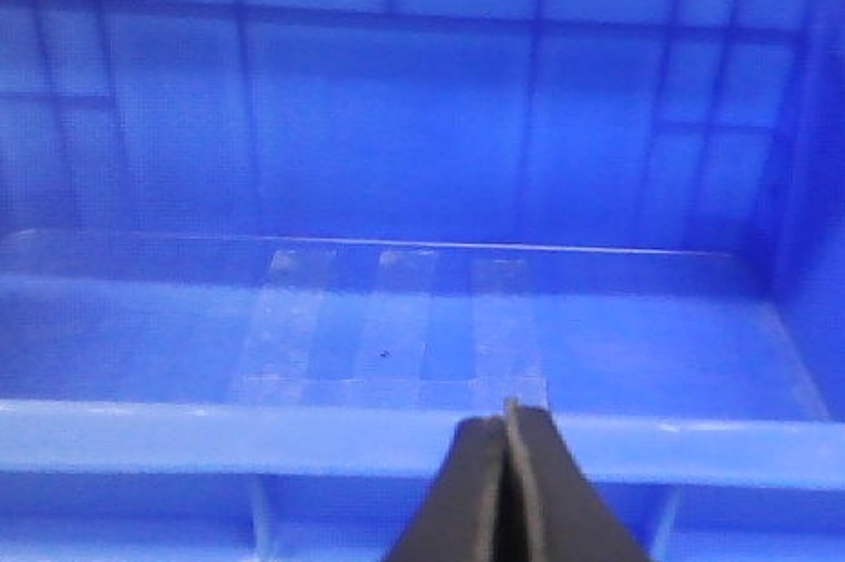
[request] Left or right: which way must the jaws travel to line up with the bare box at (388, 447)?
[reply] left
[request] Along the approach direction, how far must the gripper still advance to reach the bare box at (388, 447) (centimeters)?
[reply] 1.4 centimeters
